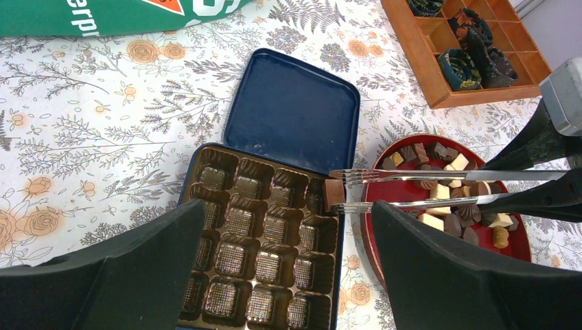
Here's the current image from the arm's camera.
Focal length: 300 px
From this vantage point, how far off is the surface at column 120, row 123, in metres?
About 0.354m.
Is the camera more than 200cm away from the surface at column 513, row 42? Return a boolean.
False
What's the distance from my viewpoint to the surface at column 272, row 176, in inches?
Close to 13.6in.
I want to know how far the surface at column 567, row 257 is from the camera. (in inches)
It's about 20.6in away.
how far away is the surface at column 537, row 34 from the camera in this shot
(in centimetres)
Maybe 76.6cm.
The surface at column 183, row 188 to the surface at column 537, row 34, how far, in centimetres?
They're about 96.0cm apart.
